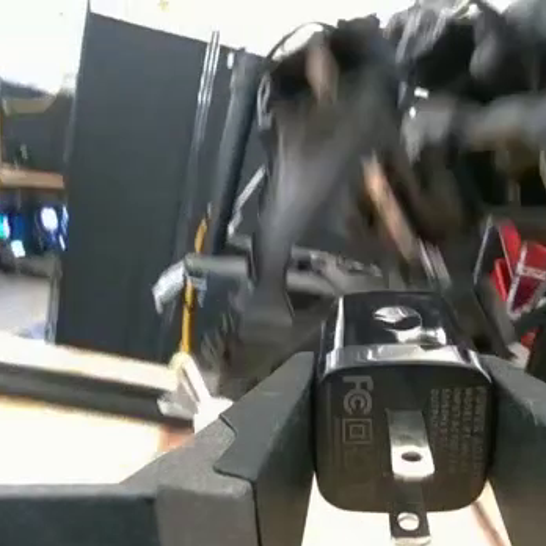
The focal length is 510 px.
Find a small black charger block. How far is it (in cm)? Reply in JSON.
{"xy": [402, 402], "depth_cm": 8.8}
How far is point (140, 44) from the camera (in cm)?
222.5
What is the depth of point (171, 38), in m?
2.24
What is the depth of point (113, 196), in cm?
235.0
